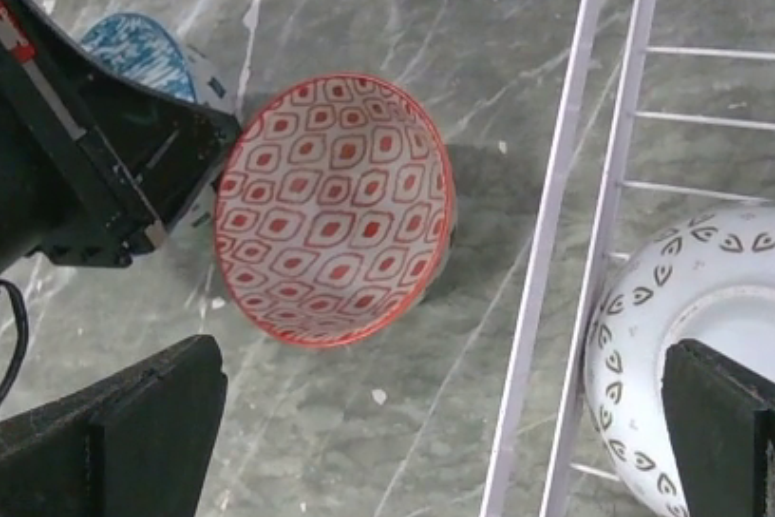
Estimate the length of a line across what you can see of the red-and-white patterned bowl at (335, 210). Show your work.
Actual size ≈ 11.7 cm
Opposite edges: (335, 75), (335, 344)
Apparent size = 344 - 75 = 269 px
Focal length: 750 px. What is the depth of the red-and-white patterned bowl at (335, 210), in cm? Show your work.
Distance = focal length · actual size / apparent size = 750 · 11.7 / 269 = 32.6 cm
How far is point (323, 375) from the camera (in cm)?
36.9
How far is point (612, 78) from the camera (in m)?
0.331
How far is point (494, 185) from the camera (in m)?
0.347
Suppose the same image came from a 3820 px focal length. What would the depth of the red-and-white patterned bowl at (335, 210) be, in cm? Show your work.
Distance = focal length · actual size / apparent size = 3820 · 11.7 / 269 = 166.1 cm
